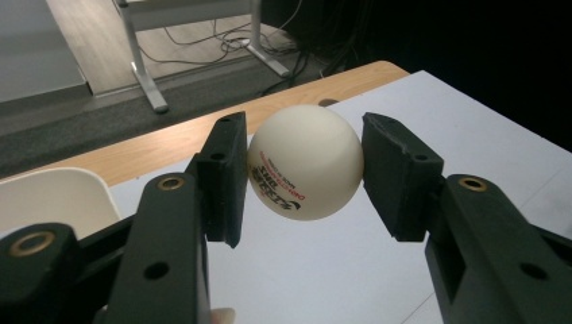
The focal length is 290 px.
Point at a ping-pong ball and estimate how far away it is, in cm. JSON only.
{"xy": [290, 186], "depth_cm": 10.1}
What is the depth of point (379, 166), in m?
0.098
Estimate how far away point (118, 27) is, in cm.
224.6
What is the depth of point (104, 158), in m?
0.412
